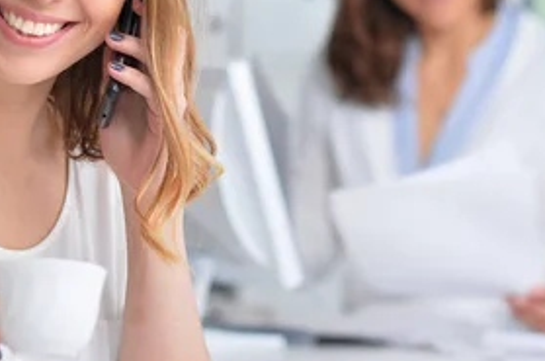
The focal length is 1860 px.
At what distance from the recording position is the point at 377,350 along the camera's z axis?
9.34ft

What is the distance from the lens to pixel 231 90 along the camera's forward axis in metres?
2.75

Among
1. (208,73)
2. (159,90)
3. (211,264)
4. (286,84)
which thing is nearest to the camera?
(159,90)

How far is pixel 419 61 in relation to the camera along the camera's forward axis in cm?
335

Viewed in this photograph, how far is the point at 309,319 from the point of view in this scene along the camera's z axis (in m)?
2.98

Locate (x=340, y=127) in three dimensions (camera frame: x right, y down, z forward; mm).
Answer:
(123, -95, 3350)

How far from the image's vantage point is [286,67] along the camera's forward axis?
415cm

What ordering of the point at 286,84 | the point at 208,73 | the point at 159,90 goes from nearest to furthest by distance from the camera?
the point at 159,90 < the point at 208,73 < the point at 286,84

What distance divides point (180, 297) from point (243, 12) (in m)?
2.66

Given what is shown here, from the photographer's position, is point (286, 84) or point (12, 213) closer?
point (12, 213)

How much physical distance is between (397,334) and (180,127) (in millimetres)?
1181

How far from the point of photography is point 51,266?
1.30 metres

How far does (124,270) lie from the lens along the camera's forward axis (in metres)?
1.90

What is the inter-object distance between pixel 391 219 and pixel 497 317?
33cm

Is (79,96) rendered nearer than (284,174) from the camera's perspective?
Yes

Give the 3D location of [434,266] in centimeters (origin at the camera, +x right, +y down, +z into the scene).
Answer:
(25, 13, 290)

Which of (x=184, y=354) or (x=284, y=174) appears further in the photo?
(x=284, y=174)

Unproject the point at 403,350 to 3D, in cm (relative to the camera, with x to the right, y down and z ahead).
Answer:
(20, 26, 284)

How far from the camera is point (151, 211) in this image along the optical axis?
1762 mm

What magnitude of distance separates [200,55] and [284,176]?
1548mm

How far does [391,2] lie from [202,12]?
56.3 inches

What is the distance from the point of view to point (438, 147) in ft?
10.7

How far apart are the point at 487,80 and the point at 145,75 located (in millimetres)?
1605
